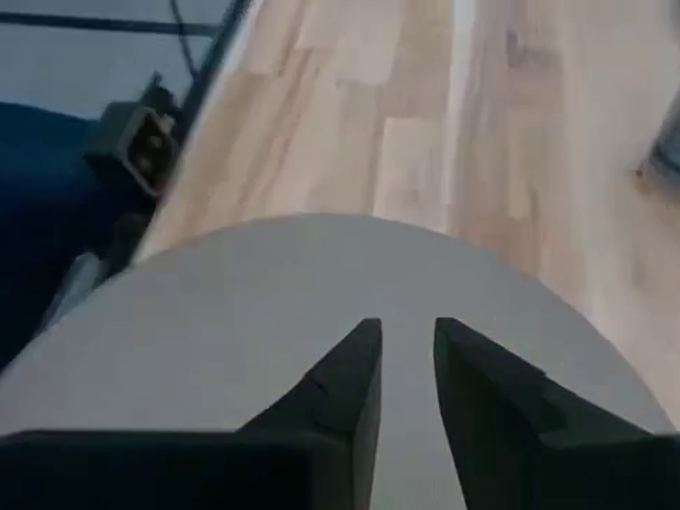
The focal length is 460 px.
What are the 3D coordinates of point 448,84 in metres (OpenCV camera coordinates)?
(0.084, -0.132, 0.349)

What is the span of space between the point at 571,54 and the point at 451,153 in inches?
5.78

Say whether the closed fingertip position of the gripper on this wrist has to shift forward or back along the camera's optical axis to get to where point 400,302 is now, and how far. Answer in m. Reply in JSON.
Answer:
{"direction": "forward", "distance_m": 0.152}

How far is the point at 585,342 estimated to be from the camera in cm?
23.9

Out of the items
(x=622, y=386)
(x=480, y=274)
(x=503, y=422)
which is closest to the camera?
(x=503, y=422)

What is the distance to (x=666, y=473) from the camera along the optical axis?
1.36 inches

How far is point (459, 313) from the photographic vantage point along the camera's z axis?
25.3cm

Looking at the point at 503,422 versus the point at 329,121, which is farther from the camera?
the point at 329,121

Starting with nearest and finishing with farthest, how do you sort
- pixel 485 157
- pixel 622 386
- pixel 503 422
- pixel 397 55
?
pixel 503 422 → pixel 622 386 → pixel 485 157 → pixel 397 55

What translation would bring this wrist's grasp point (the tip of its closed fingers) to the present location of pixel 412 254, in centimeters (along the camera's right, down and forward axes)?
(2.8, -1.9, 16.6)

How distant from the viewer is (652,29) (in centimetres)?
36.3

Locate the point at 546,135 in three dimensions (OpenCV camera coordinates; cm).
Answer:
(14.6, -8.4, 31.5)

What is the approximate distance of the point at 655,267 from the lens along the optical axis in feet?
0.842

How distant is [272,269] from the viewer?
0.278 m

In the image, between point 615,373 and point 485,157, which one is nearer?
point 615,373

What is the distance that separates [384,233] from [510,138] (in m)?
0.120

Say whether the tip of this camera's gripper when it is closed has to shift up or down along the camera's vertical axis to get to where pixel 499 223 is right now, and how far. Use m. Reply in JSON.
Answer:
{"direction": "up", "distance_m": 0.039}

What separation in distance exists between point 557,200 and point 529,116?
0.249 ft

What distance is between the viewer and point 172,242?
0.294 meters

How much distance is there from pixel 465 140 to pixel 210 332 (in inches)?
8.31

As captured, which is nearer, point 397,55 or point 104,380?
point 104,380

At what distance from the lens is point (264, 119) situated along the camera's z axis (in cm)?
34.4

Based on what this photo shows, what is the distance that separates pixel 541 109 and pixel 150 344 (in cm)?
30.5

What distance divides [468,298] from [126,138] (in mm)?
220

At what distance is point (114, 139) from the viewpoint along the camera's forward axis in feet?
0.903

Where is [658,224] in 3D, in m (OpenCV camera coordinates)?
(0.196, -0.019, 0.271)

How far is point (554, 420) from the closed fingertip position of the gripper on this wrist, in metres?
0.052
